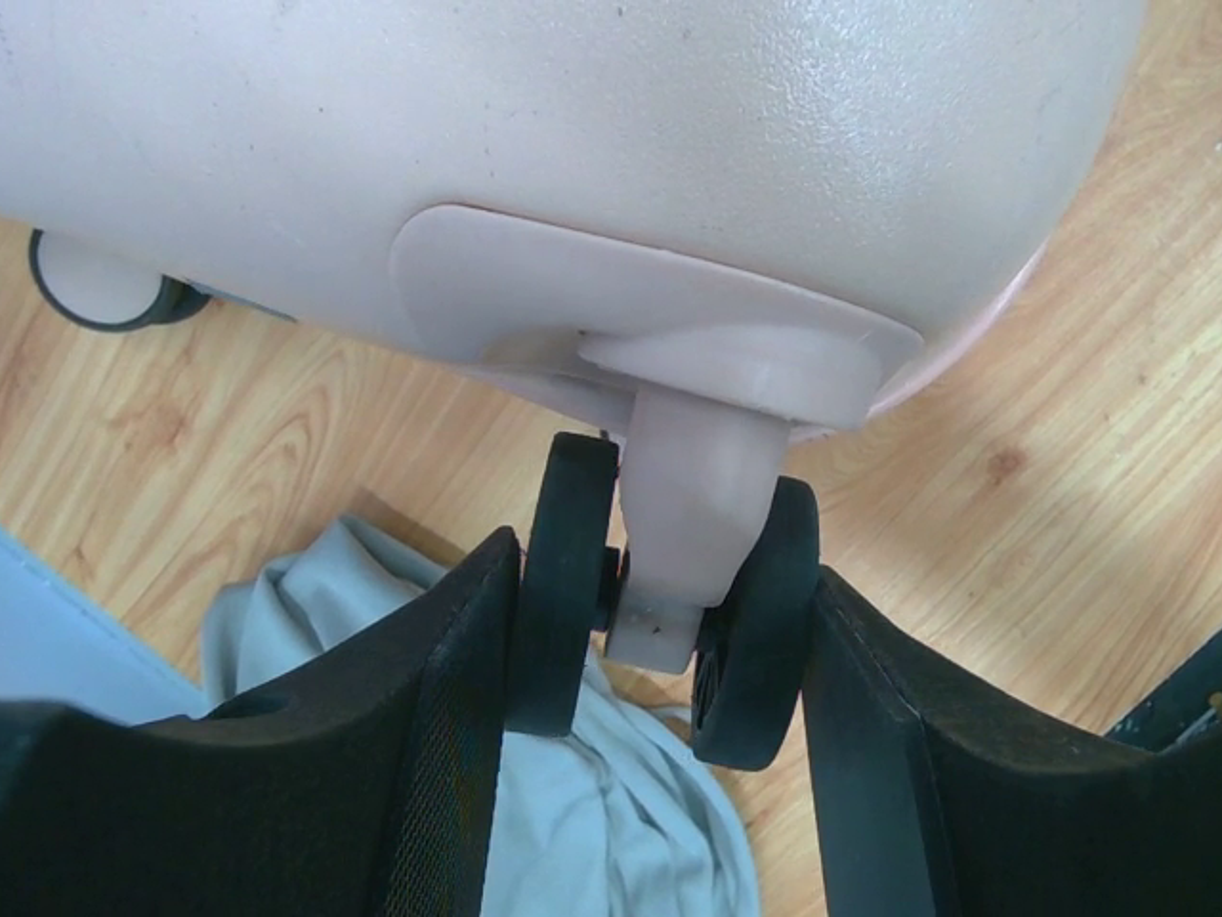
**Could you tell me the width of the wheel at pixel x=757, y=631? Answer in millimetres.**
17 millimetres

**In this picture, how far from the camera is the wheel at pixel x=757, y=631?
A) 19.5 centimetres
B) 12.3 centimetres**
B)

